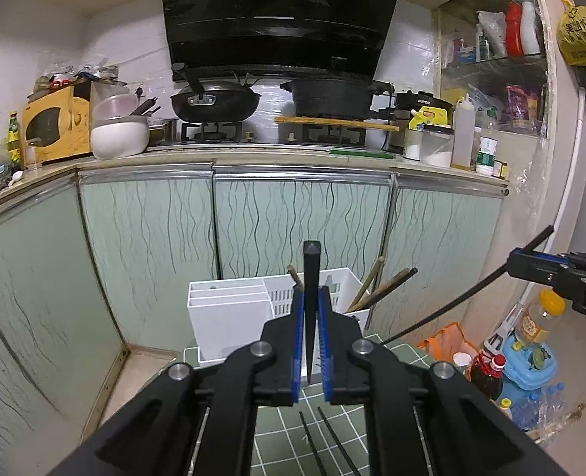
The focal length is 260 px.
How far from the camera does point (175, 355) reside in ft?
2.831

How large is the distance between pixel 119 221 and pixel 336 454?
745 mm

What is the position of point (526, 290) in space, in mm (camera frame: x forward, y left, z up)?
(577, -749, -173)

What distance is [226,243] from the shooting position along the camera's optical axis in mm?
671

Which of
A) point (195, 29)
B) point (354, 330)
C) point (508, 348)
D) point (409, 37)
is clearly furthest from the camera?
point (409, 37)

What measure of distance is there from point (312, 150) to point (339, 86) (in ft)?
0.871

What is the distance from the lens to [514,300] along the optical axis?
612mm

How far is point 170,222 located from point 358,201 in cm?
49.1

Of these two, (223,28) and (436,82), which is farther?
(436,82)

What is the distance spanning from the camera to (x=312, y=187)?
623 mm

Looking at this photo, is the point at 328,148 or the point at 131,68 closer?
the point at 328,148

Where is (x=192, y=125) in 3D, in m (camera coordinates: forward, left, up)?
(0.830, 0.366, 0.401)

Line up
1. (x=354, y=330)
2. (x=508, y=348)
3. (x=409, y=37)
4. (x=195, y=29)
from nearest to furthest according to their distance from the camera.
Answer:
1. (x=354, y=330)
2. (x=508, y=348)
3. (x=195, y=29)
4. (x=409, y=37)

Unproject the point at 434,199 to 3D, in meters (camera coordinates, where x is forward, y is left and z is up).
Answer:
(0.633, -0.383, 0.104)

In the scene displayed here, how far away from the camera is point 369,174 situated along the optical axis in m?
0.614

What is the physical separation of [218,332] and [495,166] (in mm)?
903

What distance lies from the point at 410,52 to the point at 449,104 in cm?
41.7

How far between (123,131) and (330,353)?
0.725 meters

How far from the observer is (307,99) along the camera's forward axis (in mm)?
777

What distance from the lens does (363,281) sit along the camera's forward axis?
2.420 feet

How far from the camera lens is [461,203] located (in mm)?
643

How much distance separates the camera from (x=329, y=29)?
0.763m

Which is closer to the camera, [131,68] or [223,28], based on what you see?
[223,28]
